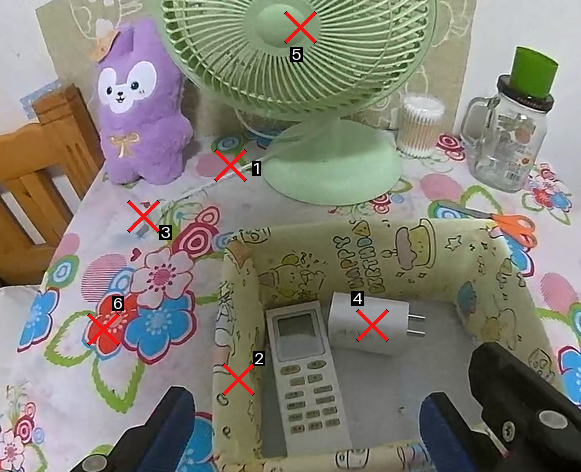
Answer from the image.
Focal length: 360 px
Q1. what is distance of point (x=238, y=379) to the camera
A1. 7.2 in.

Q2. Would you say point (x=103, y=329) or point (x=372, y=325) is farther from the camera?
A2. Point (x=103, y=329).

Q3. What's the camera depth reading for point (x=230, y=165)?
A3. 18.4 in.

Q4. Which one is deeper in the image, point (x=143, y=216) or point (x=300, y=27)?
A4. Point (x=143, y=216).

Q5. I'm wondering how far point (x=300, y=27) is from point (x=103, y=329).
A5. 12.3 in.

